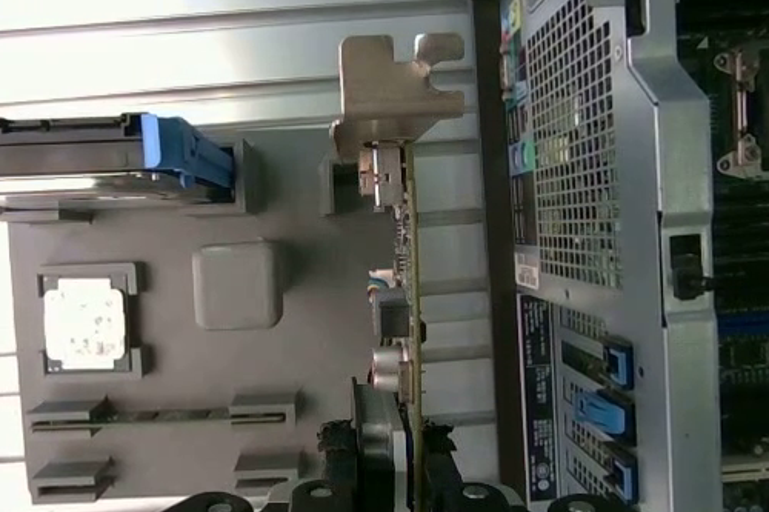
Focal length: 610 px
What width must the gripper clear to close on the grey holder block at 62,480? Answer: Somewhere near 0.022 meters.
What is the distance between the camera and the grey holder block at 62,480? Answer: The grey holder block at 62,480 sits about 0.324 meters away.
